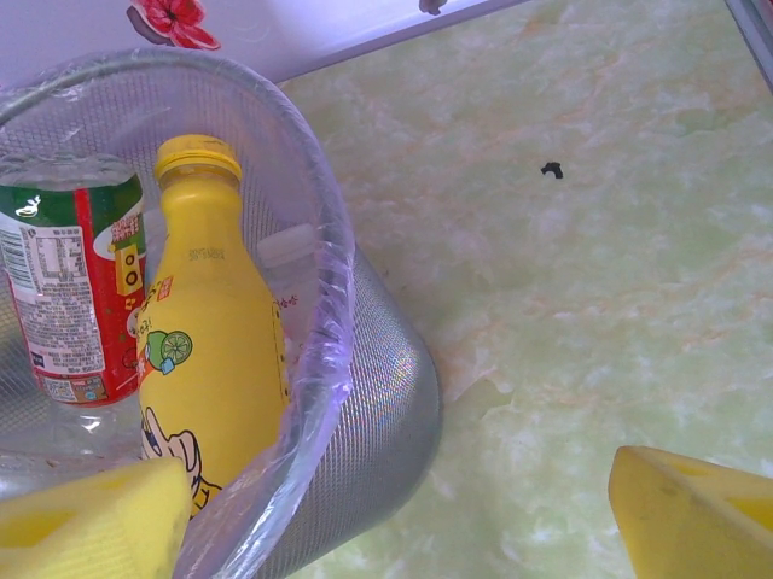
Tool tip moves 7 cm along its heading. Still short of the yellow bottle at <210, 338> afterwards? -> Yes
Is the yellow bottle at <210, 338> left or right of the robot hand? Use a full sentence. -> Relative to the end effector, the yellow bottle at <210, 338> falls on the left.
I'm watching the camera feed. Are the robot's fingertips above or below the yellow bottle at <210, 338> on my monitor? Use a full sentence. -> In the photo, the robot's fingertips are below the yellow bottle at <210, 338>.
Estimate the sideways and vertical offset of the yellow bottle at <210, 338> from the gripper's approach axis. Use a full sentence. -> The in-plane displacement from the gripper axis to the yellow bottle at <210, 338> amounts to 7.8 cm left and 3.0 cm down.
